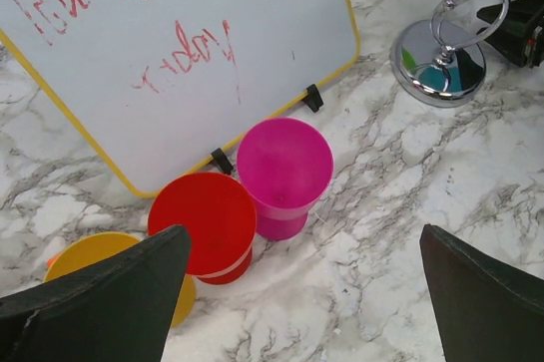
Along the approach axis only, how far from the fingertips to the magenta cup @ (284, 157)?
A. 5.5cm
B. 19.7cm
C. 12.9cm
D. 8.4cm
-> B.
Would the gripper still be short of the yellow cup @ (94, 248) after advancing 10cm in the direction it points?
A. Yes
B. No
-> B.
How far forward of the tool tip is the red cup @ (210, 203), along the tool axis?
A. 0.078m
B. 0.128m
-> B.
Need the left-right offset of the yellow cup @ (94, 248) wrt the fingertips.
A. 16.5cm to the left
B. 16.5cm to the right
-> A.
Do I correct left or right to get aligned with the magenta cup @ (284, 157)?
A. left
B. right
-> A.
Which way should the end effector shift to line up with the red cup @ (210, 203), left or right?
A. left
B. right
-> A.
